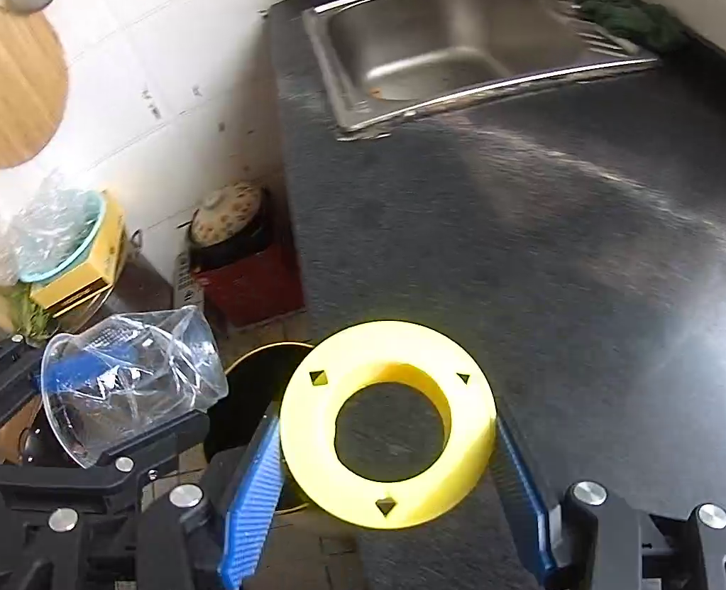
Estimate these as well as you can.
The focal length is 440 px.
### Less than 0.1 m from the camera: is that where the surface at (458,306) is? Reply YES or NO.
NO

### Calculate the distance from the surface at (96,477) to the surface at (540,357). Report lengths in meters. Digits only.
0.238

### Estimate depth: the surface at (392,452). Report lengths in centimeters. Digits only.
23.8

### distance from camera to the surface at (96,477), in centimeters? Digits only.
12.6

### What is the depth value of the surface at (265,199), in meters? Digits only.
1.159

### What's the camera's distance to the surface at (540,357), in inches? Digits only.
9.6

